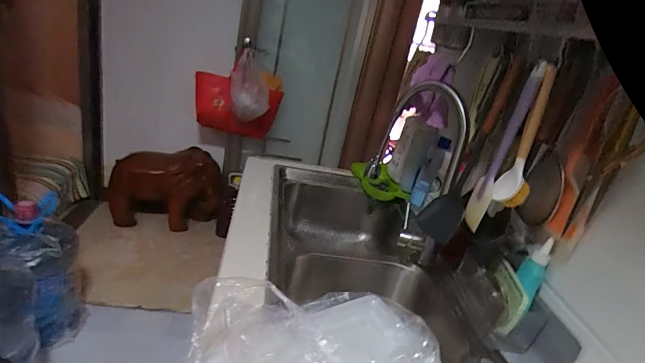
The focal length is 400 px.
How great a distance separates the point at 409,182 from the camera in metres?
1.18

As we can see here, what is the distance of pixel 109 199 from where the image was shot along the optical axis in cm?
228.0

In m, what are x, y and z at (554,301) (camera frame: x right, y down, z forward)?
(0.380, 0.196, 0.653)

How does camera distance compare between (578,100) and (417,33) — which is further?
(417,33)

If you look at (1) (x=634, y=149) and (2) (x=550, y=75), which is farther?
(2) (x=550, y=75)

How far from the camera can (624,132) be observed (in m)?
0.52

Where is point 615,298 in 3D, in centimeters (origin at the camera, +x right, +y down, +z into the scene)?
(41.6, 16.6, 56.5)

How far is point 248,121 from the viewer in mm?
2151

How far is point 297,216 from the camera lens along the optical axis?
125.7 cm

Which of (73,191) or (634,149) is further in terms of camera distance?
(73,191)

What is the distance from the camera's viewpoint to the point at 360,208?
48.46 inches

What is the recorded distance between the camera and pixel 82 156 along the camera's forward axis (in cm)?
209.8

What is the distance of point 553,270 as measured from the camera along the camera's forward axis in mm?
662

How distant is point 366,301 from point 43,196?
192.2cm

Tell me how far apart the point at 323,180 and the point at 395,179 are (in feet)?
0.75

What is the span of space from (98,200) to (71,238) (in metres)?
0.98

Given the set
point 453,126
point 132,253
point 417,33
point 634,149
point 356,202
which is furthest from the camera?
point 132,253

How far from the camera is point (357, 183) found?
1.23m

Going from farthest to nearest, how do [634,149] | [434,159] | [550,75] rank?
[434,159] > [550,75] > [634,149]

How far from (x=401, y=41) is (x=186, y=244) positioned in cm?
153.6

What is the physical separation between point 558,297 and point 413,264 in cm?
30.6

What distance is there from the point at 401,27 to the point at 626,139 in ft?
5.21

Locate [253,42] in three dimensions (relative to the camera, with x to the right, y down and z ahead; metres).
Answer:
(-0.391, -0.794, 2.266)
